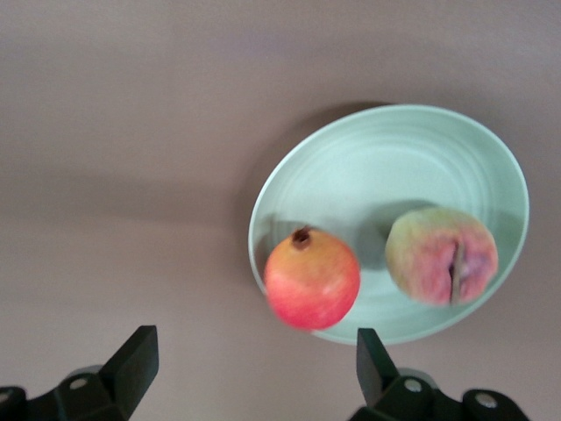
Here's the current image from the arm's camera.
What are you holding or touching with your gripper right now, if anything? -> Nothing
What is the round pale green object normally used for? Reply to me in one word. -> Serving
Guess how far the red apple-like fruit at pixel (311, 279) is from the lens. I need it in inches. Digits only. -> 9.2
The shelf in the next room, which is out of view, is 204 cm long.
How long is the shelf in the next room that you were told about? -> 204 cm
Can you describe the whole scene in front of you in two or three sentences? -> A pale green plate rests on a plain, light greyish-pink surface, with two round fruits towards its lower part. One is red and looks like a pomegranate, and the other is yellowish-green and pink with a brown stem-like strip, like a peach. The two black fingers of my gripper are visible along the bottom edge, open and empty.
